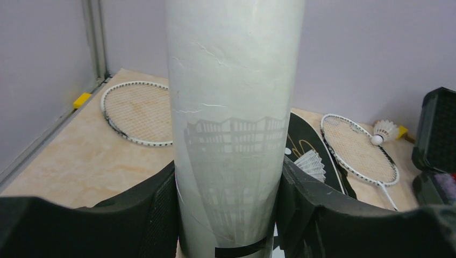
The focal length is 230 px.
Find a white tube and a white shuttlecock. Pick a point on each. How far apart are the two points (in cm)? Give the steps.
White tube: pixel (233, 37), depth ≈ 7.5 cm
White shuttlecock: pixel (385, 134), depth ≈ 62.2 cm
Difference in the image plane ≈ 41.6 cm
Depth difference = 62.2 − 7.5 = 54.7 cm
Total distance = √(difference in the image plane² + depth difference²) = √(41.6² + 54.7²) = 68.7 cm
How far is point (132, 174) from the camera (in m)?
0.388
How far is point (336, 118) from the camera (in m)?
0.690
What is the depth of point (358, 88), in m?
0.645
